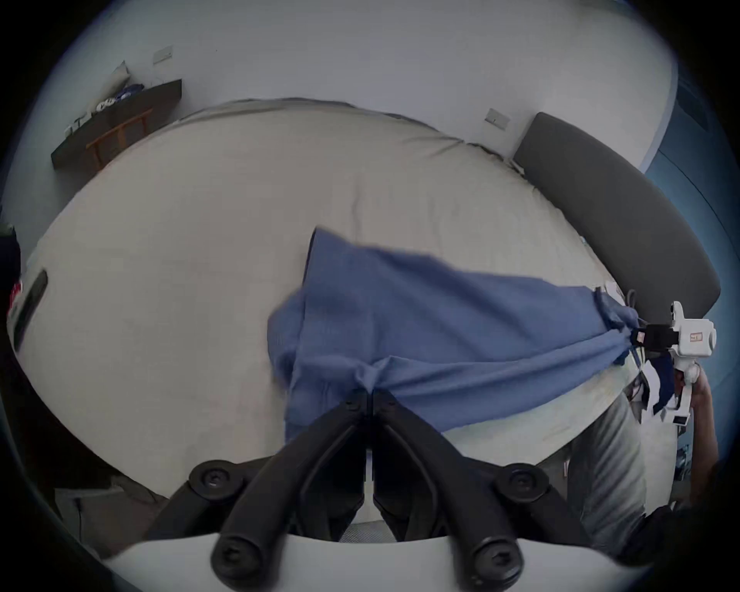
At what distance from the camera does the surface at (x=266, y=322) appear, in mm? 157 mm
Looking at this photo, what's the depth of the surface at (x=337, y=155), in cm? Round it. 38 cm
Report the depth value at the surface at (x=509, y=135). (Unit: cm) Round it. 103 cm
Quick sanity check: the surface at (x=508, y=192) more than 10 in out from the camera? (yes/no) yes
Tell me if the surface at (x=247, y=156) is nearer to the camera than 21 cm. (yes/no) no
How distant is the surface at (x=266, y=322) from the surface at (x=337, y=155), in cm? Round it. 38 cm
